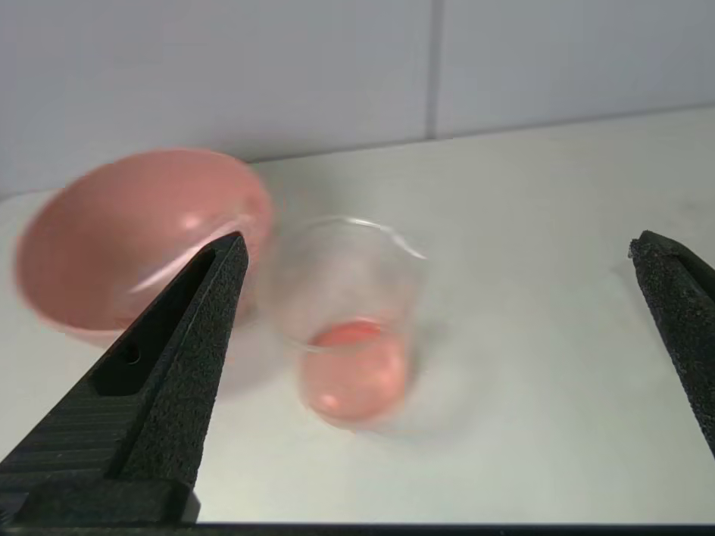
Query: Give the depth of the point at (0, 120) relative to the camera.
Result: 0.384 meters
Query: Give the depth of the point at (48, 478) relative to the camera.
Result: 0.065 meters
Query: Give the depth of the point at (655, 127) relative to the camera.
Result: 0.442 meters
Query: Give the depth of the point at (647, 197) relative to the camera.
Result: 0.393 meters
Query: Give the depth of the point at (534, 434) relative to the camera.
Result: 0.291 meters
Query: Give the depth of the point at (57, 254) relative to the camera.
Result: 0.330 meters
